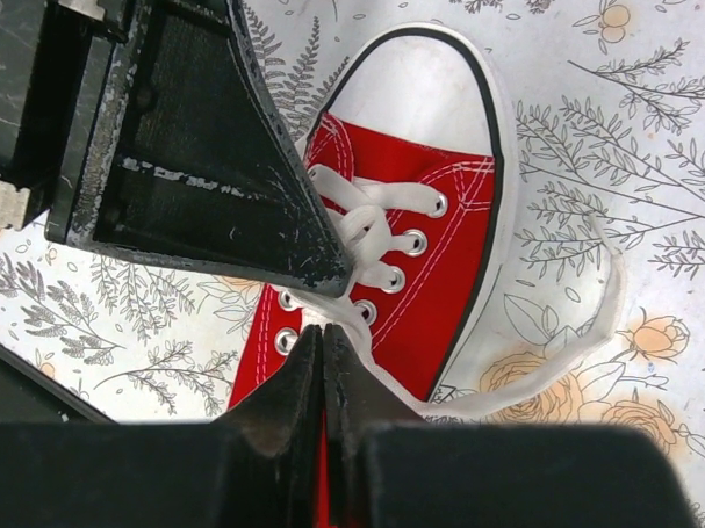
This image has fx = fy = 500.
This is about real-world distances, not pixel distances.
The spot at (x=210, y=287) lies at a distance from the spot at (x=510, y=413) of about 153 millimetres.
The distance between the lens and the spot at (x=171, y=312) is 256 millimetres.
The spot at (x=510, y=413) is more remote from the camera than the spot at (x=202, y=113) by 85 millimetres.
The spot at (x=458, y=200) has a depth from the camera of 187 millimetres.
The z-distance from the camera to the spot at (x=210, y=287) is 252 millimetres.
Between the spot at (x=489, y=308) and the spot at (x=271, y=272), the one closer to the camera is the spot at (x=271, y=272).
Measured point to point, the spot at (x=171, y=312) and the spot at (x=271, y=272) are 128 millimetres apart.
